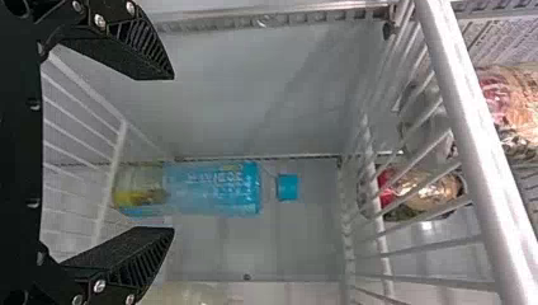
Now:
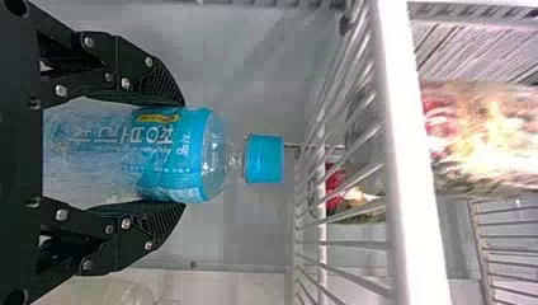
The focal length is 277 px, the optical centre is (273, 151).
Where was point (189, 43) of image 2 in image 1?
[248, 63]
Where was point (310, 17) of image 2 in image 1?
[355, 28]
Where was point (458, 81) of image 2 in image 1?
[504, 63]
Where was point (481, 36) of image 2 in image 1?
[517, 26]
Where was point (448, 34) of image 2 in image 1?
[484, 29]
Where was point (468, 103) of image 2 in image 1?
[518, 78]
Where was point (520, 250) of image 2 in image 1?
out of view
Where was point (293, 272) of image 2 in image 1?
[347, 279]
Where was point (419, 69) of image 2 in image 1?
hidden
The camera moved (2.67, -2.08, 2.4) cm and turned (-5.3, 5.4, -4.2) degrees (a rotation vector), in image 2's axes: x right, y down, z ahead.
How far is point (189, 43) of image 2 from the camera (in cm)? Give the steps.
Same point in image 1: (248, 63)
Lens distortion: small
With the camera's turn undone = (248, 63) rotated by (5.3, -5.4, 4.2) degrees = (228, 30)
Shift in x = 228 − 189 = 39 px
Pixels from centre = 228 − 273 = -45 px
Depth = (focal length × move right − pixels from centre × move ahead) / shift = (277 × 2.67 − (-45) × 2.4) / 39 = (739.59 − (-108)) / 39 = 847.59 / 39 = 21.7 cm
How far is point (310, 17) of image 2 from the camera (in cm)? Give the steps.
Same point in image 1: (355, 28)
Lens distortion: small
With the camera's turn undone = (355, 28) rotated by (5.3, -5.4, 4.2) degrees = (340, 5)
Shift in x = 340 − 310 = 30 px
Pixels from centre = 340 − 273 = 67 px
Depth = (focal length × move right − pixels from centre × move ahead) / shift = (277 × 2.67 − 67 × 2.4) / 30 = (739.59 − 160.8) / 30 = 578.79 / 30 = 19.3 cm
